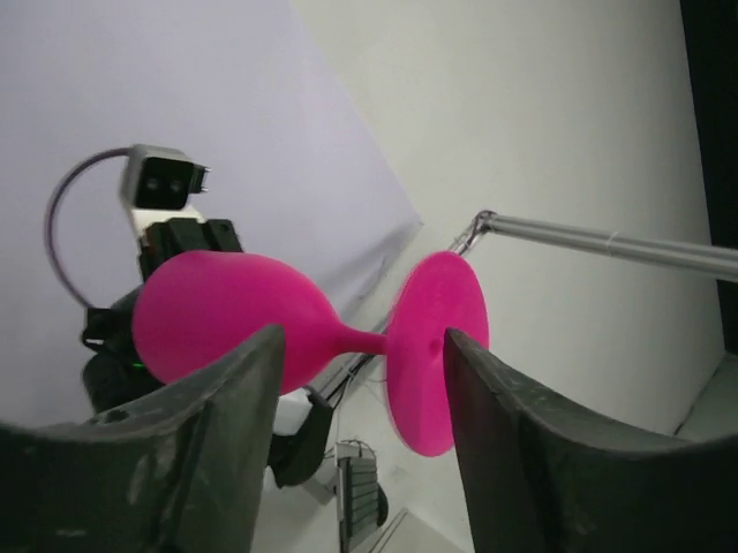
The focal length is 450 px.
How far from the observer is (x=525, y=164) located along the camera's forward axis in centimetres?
120.5

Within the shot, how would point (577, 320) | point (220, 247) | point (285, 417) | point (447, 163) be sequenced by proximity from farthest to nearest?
1. point (577, 320)
2. point (447, 163)
3. point (285, 417)
4. point (220, 247)

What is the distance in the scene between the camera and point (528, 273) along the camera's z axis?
51.77 inches

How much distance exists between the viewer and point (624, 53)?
1.32 m

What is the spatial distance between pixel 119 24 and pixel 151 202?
1.494ft

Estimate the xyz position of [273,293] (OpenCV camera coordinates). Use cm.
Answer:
(-4.5, 0.7, 21.5)

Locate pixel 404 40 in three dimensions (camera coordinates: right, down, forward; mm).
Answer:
(74, -488, 917)

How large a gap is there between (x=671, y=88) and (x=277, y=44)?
4.683 ft

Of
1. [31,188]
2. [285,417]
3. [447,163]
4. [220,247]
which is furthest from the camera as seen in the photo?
[447,163]

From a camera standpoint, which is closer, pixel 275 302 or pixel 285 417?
pixel 275 302

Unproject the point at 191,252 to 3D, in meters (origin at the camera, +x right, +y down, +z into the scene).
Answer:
(-0.101, -0.015, 0.258)

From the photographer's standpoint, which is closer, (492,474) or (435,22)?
(492,474)

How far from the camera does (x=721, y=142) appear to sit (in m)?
1.66

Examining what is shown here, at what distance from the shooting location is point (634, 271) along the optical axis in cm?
166.2

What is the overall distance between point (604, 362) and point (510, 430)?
1.84 meters

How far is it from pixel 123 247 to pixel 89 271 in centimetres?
5.9

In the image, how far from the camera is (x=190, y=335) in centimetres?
21.1

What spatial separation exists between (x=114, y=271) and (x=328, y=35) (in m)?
0.56

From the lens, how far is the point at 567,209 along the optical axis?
4.435 feet

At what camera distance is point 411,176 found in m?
1.00

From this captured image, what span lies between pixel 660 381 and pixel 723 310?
0.63 m

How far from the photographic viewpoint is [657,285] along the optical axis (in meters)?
1.79

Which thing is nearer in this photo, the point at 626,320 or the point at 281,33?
the point at 281,33
